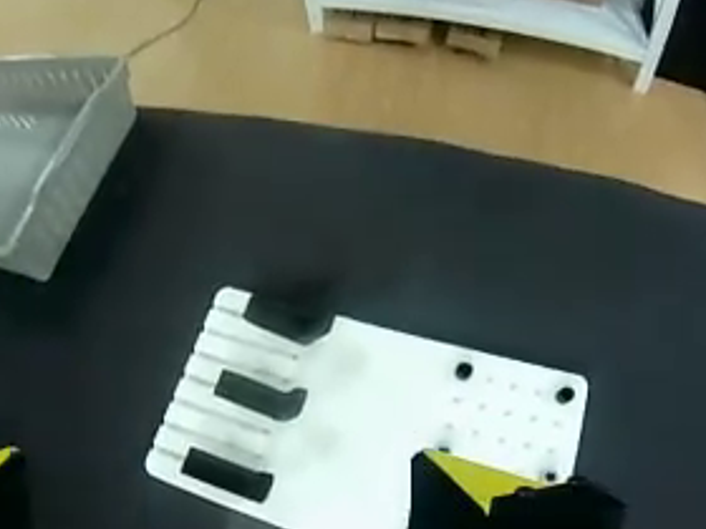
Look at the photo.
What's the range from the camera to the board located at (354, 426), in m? About 0.359 metres
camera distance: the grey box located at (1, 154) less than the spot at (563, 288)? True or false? False
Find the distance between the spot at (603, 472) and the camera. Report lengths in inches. About 13.3 inches
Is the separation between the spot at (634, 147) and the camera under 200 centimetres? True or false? True
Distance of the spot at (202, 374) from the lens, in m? About 0.380 metres
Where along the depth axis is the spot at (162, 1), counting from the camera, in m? About 1.921 metres
